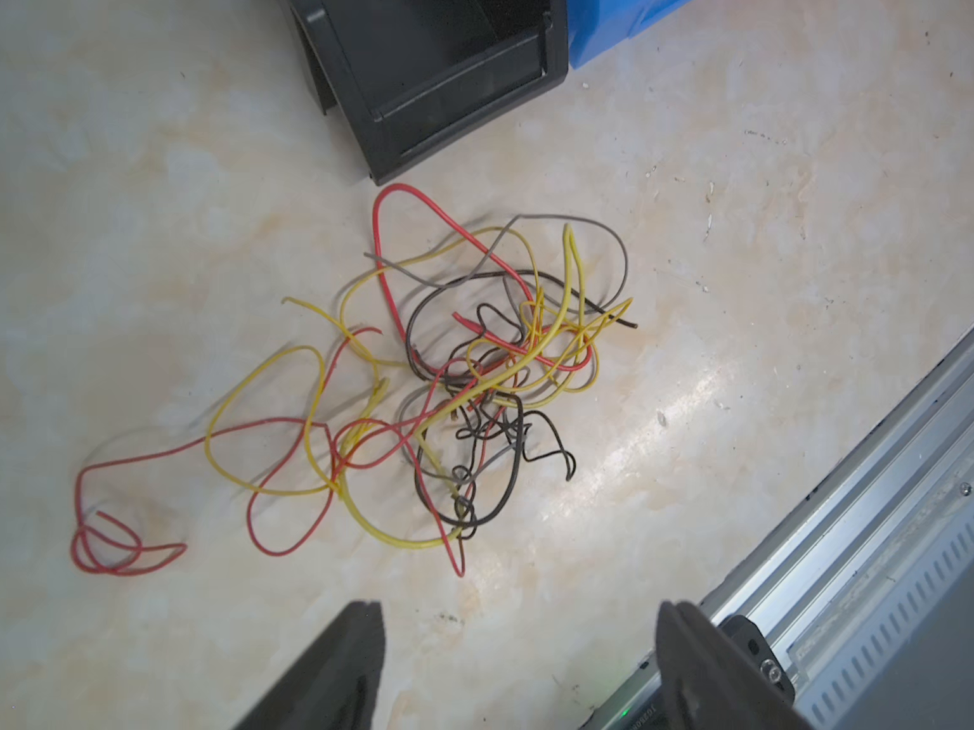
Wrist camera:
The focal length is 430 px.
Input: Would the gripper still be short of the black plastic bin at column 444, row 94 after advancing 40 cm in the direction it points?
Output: no
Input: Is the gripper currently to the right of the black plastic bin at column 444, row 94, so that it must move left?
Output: yes
